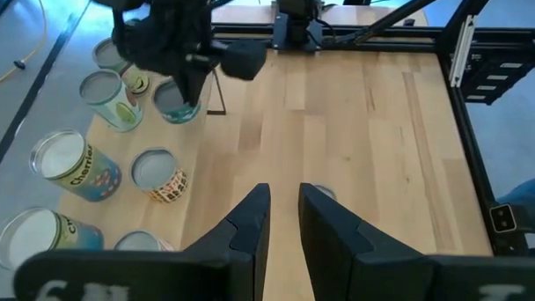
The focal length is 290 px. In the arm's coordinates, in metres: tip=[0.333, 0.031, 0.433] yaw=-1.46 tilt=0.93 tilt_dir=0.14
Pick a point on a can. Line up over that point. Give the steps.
Can: pixel (69, 161)
Going straight down, the gripper lands: below the picture
Gap right in the picture ≈ -0.249 m
Gap up in the picture ≈ 0.131 m
Picture right, in the arm's axes = (cos(yaw), sin(yaw)) = (cos(-1.46), sin(-1.46)) = (0.111, -0.994)
Picture up, in the arm's axes = (-sin(yaw), cos(yaw)) = (0.994, 0.111)
Move = gap right · picture right + gap up · picture up = -0.249 · (0.111, -0.994) + 0.131 · (0.994, 0.111) = (0.103, 0.262) m
Target = tip + move = (0.333, 0.031) + (0.103, 0.262) = (0.436, 0.293) m
Distance to move = √(0.103² + 0.262²) = 0.282 m
Already lined up (within 0.02 m)? 0.282 ≥ 0.02, so no
